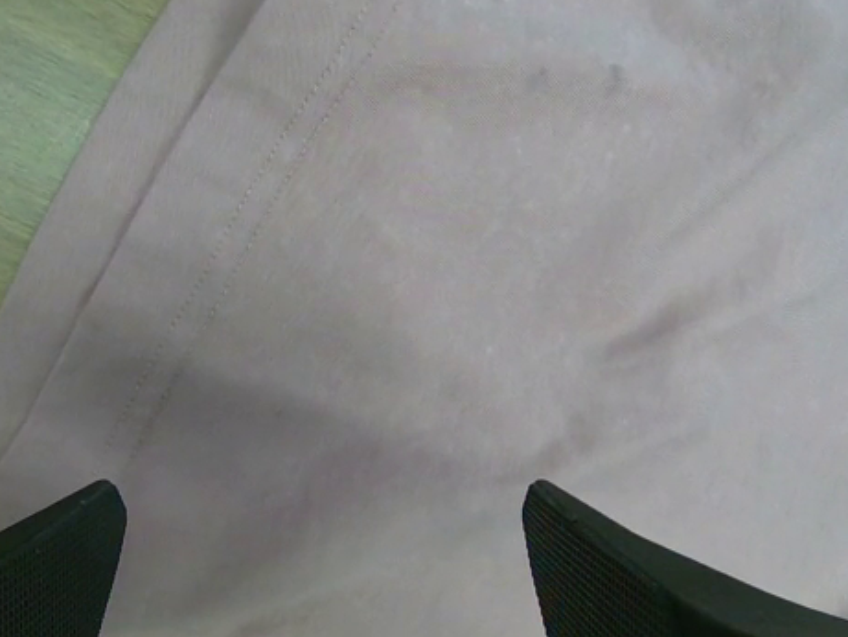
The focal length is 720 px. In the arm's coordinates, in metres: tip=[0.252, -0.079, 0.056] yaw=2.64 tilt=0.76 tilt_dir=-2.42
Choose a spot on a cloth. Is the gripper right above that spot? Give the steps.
Cloth: pixel (464, 234)
Where the gripper would land: (273, 454)
Gap right in the picture ≈ 0.054 m
Gap up in the picture ≈ 0.058 m
Picture right, in the arm's axes = (cos(yaw), sin(yaw)) = (cos(2.64), sin(2.64)) = (-0.877, 0.481)
Picture up, in the arm's axes = (-sin(yaw), cos(yaw)) = (-0.481, -0.877)
Move = gap right × picture right + gap up × picture up = 0.054 × (-0.877, 0.481) + 0.058 × (-0.481, -0.877) = (-0.075, -0.025) m
Goal = tip + move = (0.252, -0.079) + (-0.075, -0.025) = (0.177, -0.104) m
Length of the move = √((-0.075)² + (-0.025)²) = 0.079 m
Lined up (within 0.02 m)? 0.079 ≥ 0.02, so no
